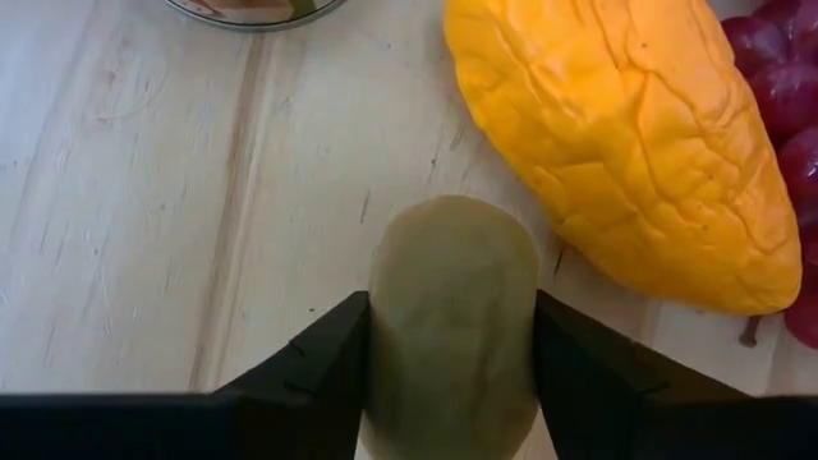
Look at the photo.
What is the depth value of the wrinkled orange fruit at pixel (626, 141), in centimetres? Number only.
8.4
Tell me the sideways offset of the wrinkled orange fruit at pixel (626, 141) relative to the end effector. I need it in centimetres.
right: 3.4
